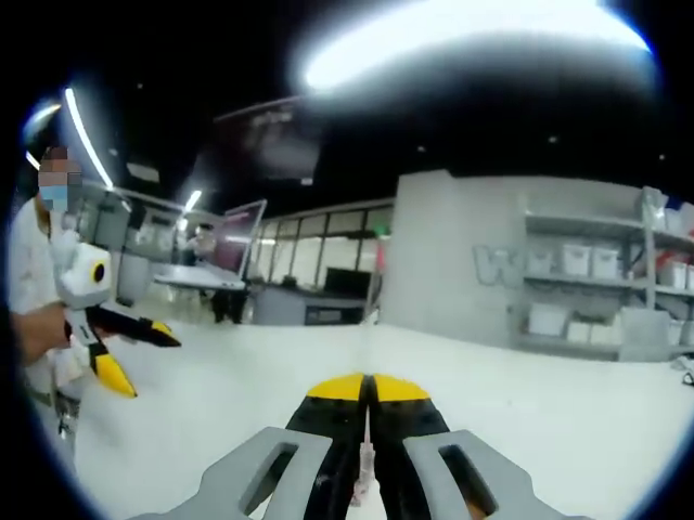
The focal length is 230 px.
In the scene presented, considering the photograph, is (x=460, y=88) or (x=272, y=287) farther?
(x=272, y=287)

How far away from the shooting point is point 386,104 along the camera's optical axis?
2017mm

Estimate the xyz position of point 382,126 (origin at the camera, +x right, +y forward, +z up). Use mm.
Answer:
(238, 2374, 1710)

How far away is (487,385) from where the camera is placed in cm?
43.9

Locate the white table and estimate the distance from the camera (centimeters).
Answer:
(521, 433), 21.6 centimeters

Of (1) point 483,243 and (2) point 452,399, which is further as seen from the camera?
(1) point 483,243

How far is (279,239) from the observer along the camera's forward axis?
5.306 metres

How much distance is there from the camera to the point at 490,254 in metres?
2.468

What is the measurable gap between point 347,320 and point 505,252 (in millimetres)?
2070

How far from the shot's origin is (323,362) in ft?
1.650

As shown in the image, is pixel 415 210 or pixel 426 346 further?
pixel 415 210

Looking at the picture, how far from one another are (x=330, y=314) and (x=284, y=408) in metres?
2.232

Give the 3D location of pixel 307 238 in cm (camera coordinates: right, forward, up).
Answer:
(-118.3, 483.8, 64.0)

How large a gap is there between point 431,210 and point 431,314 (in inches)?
53.99

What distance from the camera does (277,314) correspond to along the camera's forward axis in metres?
2.418

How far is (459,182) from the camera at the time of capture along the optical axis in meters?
2.774

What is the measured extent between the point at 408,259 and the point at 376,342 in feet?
7.563

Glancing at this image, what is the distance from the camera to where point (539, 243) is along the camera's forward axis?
1.997 m
